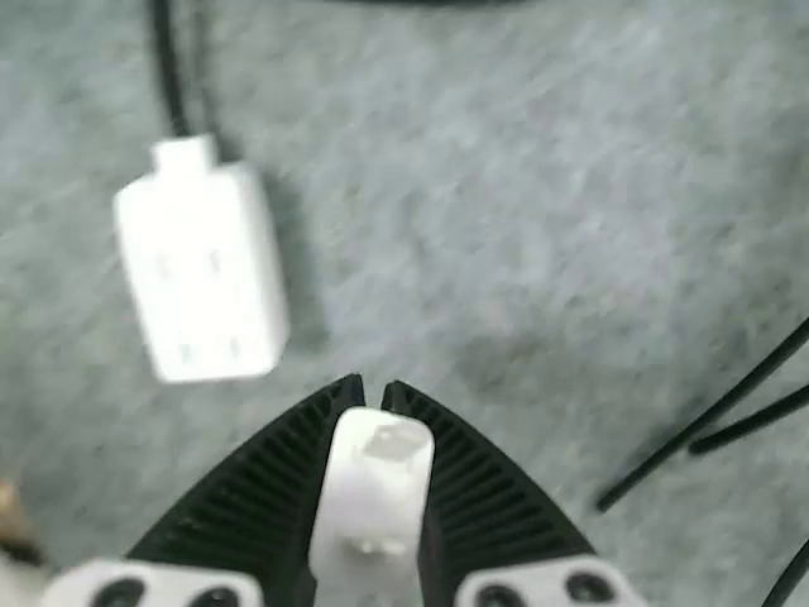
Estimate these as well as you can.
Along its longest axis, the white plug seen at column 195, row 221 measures 57 mm.
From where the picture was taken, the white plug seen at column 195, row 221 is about 127 mm away.
